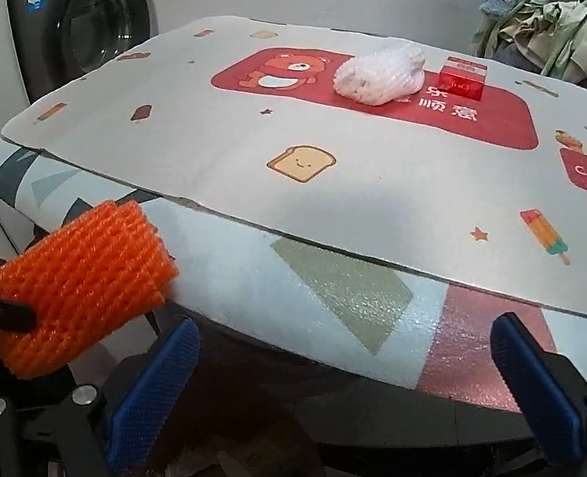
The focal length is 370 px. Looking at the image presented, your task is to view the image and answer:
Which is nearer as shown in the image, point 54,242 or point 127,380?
point 127,380

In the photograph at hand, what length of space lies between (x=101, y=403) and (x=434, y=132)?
0.32 meters

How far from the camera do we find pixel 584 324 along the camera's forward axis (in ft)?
0.52

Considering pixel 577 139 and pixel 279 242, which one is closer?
pixel 279 242

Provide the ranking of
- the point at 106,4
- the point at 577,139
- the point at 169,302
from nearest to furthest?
the point at 169,302
the point at 577,139
the point at 106,4

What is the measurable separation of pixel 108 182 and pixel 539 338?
319mm

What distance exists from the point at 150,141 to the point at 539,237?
325 millimetres

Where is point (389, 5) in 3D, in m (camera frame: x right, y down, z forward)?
(0.302, -0.794, 1.030)

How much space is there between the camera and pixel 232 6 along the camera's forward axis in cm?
113.3

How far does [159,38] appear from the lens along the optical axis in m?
0.57

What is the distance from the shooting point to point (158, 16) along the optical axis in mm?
1190

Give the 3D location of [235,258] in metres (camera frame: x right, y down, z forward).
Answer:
(-0.034, 0.012, 0.213)

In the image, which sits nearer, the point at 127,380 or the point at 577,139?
the point at 127,380

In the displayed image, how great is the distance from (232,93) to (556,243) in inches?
13.48

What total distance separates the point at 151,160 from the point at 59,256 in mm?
143

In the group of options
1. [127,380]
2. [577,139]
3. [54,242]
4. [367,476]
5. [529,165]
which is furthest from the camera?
[367,476]

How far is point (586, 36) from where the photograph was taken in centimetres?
52.4

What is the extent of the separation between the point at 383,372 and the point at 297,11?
4.198ft

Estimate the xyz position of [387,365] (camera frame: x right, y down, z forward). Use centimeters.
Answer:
(4.5, 6.3, 16.8)

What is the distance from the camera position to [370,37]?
55.3 cm

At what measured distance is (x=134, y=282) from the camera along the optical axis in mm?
173

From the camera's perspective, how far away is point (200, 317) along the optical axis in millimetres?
215

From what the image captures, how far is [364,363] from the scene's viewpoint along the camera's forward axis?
0.17 metres
